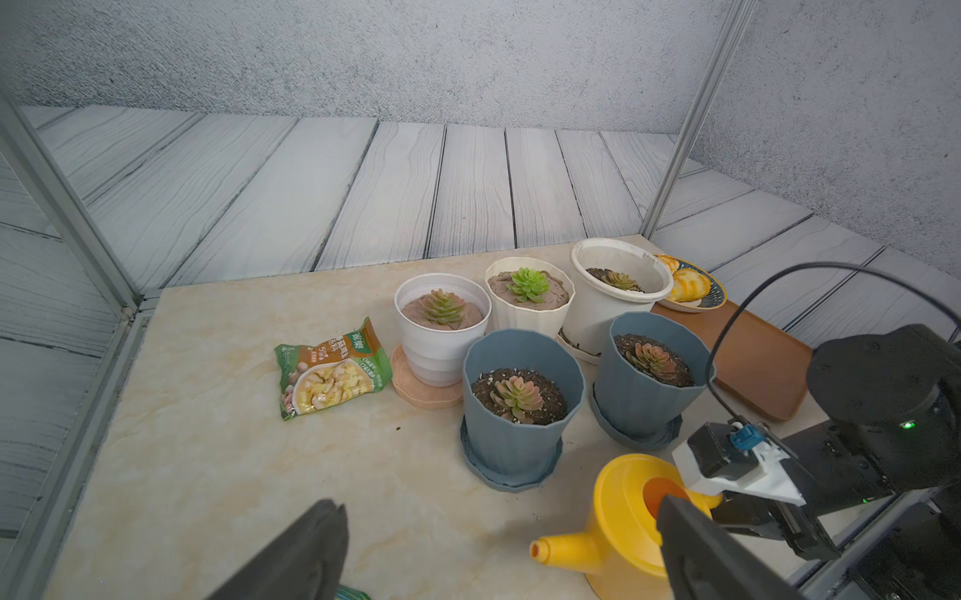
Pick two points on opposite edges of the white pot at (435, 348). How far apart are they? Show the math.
Real size ≈ 15.2 cm
Edges: (437, 273), (457, 382)
Size in pixels = √((457 - 437)² + (382 - 273)²) = 111 px
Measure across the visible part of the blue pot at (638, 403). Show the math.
Real size ≈ 16.4 cm
Edges: (637, 437), (666, 318)
Size in pixels = √((666 - 637)² + (437 - 318)²) = 122 px
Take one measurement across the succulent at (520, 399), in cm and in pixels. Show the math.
Real size ≈ 5.2 cm
Edges: (497, 391), (540, 407)
Size in pixels = √((540 - 497)² + (407 - 391)²) = 46 px
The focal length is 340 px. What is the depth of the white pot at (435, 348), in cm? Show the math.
Distance from the camera = focal length × real size / size in pixels = 340 × 15.2 / 111 = 46.6 cm
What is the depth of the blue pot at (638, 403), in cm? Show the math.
Distance from the camera = focal length × real size / size in pixels = 340 × 16.4 / 122 = 45.7 cm
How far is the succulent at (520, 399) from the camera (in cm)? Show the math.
Distance from the camera = focal length × real size / size in pixels = 340 × 5.2 / 46 = 38.4 cm
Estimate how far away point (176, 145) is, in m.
0.48
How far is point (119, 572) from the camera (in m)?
0.30
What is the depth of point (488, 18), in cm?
55.9
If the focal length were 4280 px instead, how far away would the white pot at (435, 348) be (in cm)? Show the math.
Distance from the camera = focal length × real size / size in pixels = 4280 × 15.2 / 111 = 586.1 cm
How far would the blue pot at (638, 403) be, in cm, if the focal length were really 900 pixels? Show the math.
Distance from the camera = focal length × real size / size in pixels = 900 × 16.4 / 122 = 121.0 cm
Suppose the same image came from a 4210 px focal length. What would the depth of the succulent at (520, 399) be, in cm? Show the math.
Distance from the camera = focal length × real size / size in pixels = 4210 × 5.2 / 46 = 475.9 cm
